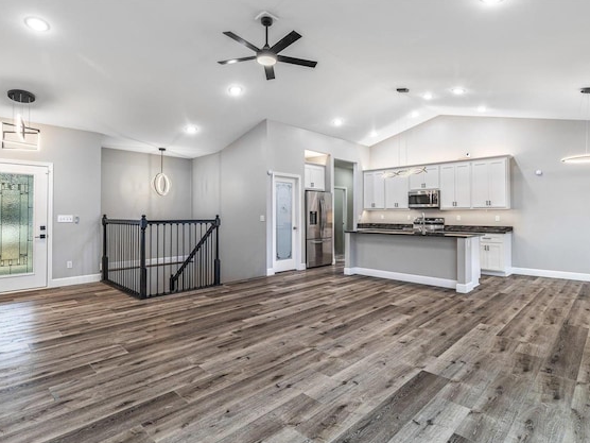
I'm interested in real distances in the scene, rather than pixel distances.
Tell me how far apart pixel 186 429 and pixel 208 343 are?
1.31m

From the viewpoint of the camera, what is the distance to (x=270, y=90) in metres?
5.59

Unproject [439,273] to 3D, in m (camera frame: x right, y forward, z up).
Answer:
(2.40, 5.53, -0.86)

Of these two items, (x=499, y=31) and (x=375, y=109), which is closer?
(x=499, y=31)

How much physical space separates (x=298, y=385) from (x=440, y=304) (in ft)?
9.32

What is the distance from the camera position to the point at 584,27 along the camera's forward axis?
2.80 m

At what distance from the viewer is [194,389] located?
2401 millimetres

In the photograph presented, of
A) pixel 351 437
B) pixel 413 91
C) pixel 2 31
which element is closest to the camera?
pixel 351 437

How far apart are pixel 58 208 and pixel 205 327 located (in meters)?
4.01

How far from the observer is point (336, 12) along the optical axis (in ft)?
11.2

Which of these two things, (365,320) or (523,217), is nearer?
(365,320)

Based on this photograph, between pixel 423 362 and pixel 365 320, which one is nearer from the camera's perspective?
pixel 423 362

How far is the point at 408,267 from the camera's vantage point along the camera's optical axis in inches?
235

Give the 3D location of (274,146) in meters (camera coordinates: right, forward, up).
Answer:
(-0.41, 6.81, 1.52)

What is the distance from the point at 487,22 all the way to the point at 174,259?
7.80m

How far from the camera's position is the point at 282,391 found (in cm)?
236

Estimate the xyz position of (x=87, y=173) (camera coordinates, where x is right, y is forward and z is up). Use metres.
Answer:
(-3.77, 6.20, 0.87)

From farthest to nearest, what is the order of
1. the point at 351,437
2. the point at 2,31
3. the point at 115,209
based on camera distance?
the point at 115,209 > the point at 2,31 > the point at 351,437

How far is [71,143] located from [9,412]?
5.11 metres

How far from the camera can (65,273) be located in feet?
19.6

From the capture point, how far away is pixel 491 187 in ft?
22.5

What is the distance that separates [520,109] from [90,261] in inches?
324

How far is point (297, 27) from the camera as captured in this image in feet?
12.6
